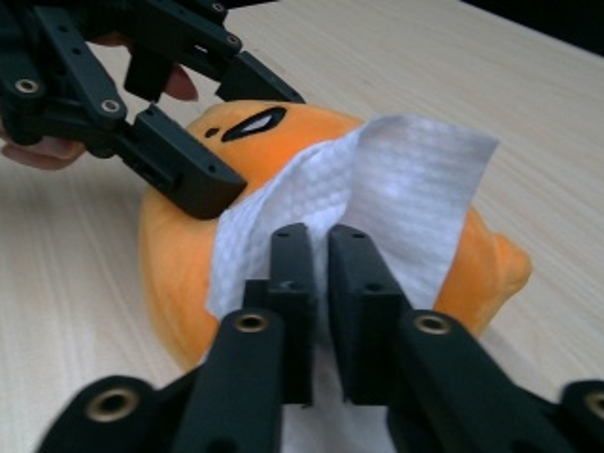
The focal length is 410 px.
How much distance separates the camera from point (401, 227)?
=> 113 mm
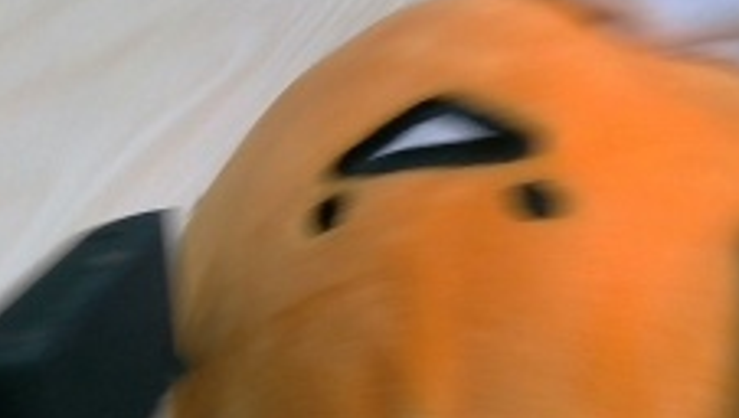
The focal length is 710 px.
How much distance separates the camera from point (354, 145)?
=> 106 mm
